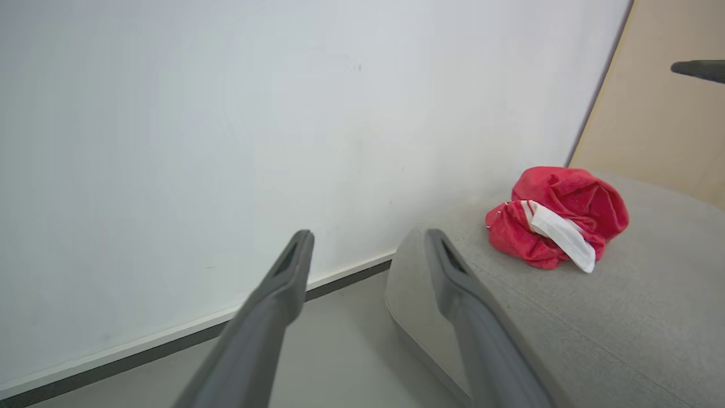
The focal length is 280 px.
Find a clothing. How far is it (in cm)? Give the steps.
Position in the image: (566, 215)
Opposite edges: (524, 260), (593, 176)
Apparent size = √((593 - 524)² + (260 - 176)²) = 109 px
Real size ≈ 16.6 cm
Depth = focal length × real size / apparent size = 280 × 16.6 / 109 = 42.6 cm
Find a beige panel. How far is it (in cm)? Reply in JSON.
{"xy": [668, 130], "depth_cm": 92.8}
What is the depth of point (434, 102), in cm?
71.6
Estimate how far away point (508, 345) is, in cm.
6.2
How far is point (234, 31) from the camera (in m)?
0.425
